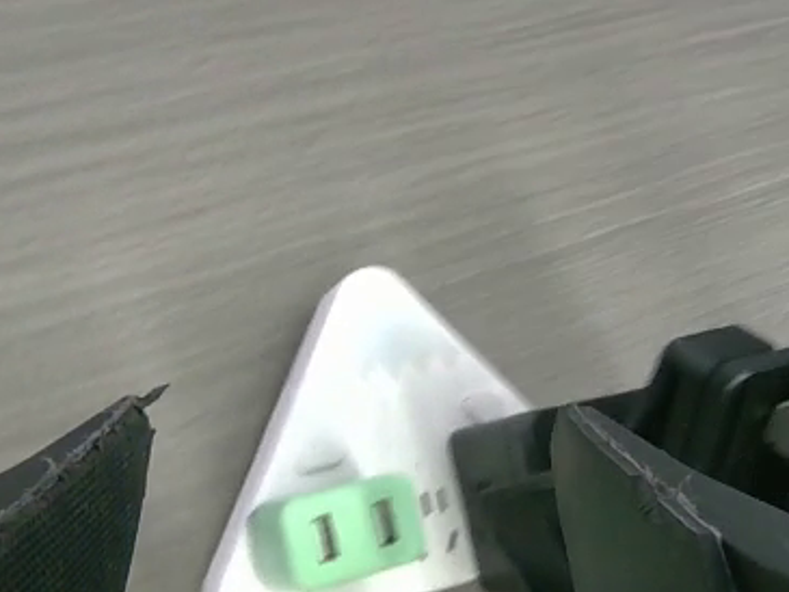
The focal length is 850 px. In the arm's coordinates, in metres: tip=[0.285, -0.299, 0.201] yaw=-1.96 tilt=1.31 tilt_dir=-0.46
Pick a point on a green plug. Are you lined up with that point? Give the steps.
Green plug: at (338, 539)
Going straight down, the gripper lands at: (256, 547)
Offset right in the image ≈ 0.022 m
Offset up in the image ≈ 0.000 m
Image right, in the arm's axes = (cos(yaw), sin(yaw)) = (cos(-1.96), sin(-1.96)) = (-0.379, -0.925)
Image up, in the arm's axes = (-sin(yaw), cos(yaw)) = (0.925, -0.379)
Move = offset right · image right + offset up · image up = 0.022 · (-0.379, -0.925) + 0.000 · (0.925, -0.379) = (-0.008, -0.020) m
New position = tip + move = (0.285, -0.299) + (-0.008, -0.020) = (0.277, -0.319) m
Length of the move = √((-0.008)² + (-0.020)²) = 0.022 m
Lined up (within 0.02 m)? 0.022 ≥ 0.02, so no
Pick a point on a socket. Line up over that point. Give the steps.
Socket: at (364, 353)
Going straight down, the gripper lands at: (256, 547)
Offset right in the image ≈ 0.035 m
Offset up in the image ≈ 0.068 m
Image right, in the arm's axes = (cos(yaw), sin(yaw)) = (cos(-1.96), sin(-1.96)) = (-0.379, -0.925)
Image up, in the arm's axes = (-sin(yaw), cos(yaw)) = (0.925, -0.379)
Move = offset right · image right + offset up · image up = 0.035 · (-0.379, -0.925) + 0.068 · (0.925, -0.379) = (0.050, -0.058) m
New position = tip + move = (0.285, -0.299) + (0.050, -0.058) = (0.335, -0.357) m
Length of the move = √(0.050² + (-0.058)²) = 0.077 m
Lined up before the move (within 0.02 m)? 0.077 ≥ 0.02, so no
